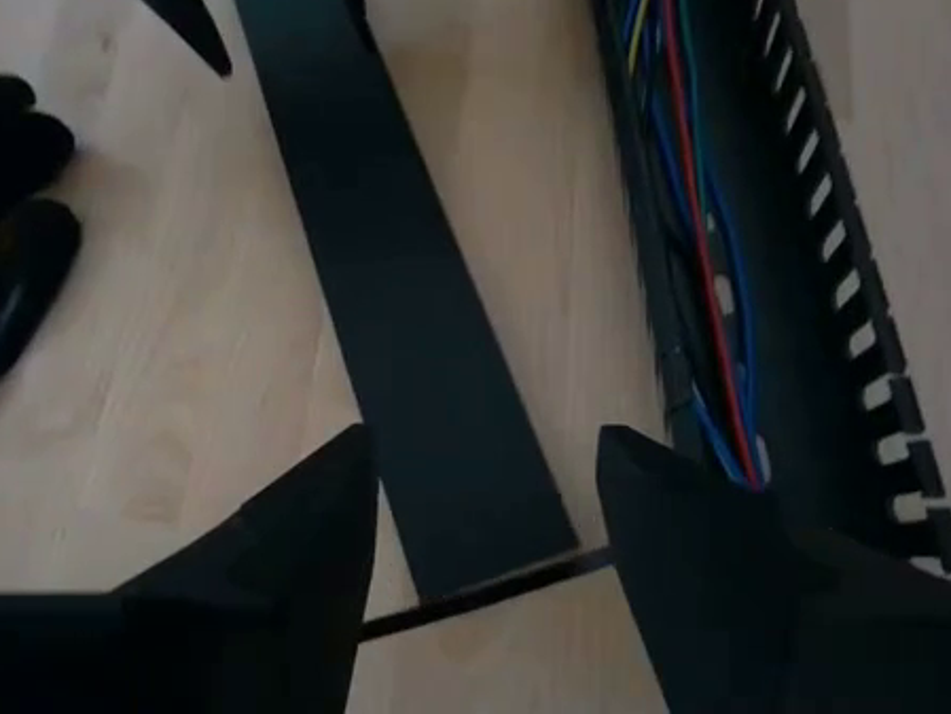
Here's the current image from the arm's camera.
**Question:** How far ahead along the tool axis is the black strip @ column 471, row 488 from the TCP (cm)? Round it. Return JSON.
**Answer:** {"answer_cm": 9}

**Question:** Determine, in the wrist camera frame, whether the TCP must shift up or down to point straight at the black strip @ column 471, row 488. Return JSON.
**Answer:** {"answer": "down"}

